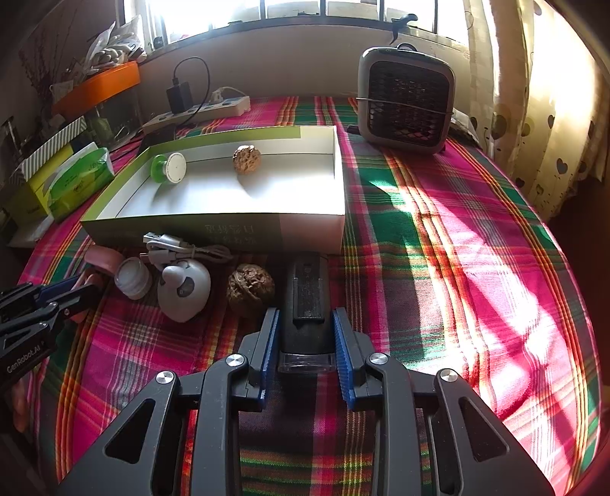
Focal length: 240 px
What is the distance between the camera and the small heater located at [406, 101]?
20.7 centimeters
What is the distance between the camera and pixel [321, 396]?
10.2 centimeters
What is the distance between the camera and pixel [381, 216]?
18.2 centimeters
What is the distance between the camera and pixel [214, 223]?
14.0 centimeters
